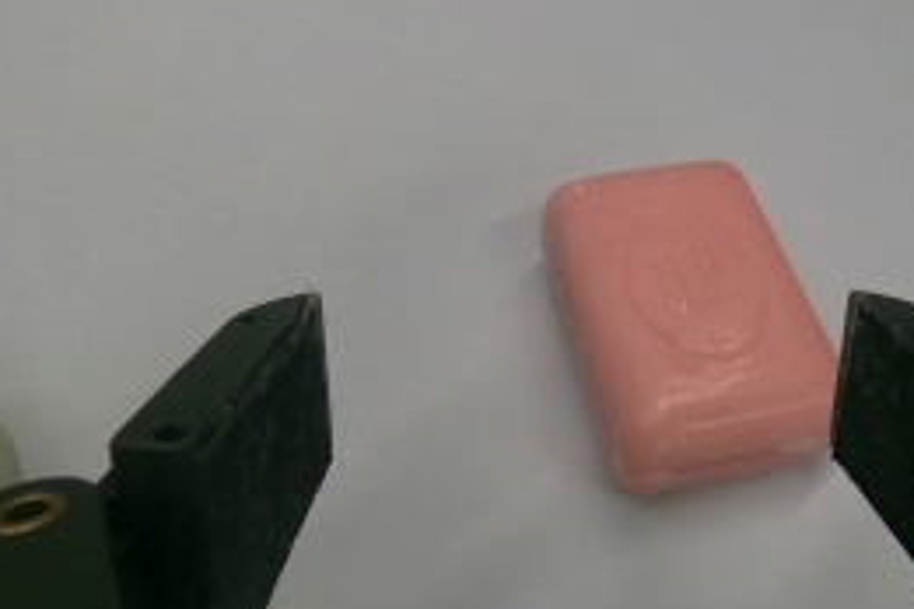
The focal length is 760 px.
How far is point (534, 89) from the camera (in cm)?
24.8
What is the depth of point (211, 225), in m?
0.21
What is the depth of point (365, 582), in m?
0.16
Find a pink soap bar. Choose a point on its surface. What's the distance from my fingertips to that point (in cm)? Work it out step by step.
Where the fingertips would meet: at (573, 341), depth ≈ 11.2 cm
Pink soap bar: at (702, 341), depth ≈ 16.2 cm
Forward = object depth - fingertip depth = 16.2 - 11.2 = 5.0 cm
Right of the fingertips ≈ 3.2 cm
Down from the fingertips ≈ 0.3 cm
Straight-line distance = √(forward² + right² + down²) = √(5.0² + 3.2² + 0.3²) = 5.9 cm
